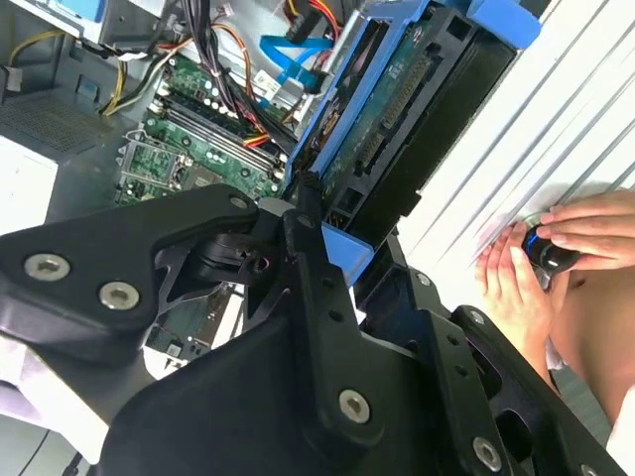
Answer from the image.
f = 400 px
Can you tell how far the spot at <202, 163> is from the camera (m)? approximately 0.462 m
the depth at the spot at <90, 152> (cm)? approximately 36.8 cm
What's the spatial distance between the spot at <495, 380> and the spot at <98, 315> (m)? approximately 0.096 m
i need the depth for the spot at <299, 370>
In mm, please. approximately 72 mm
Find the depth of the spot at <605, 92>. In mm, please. approximately 424 mm
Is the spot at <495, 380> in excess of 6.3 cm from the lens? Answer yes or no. yes
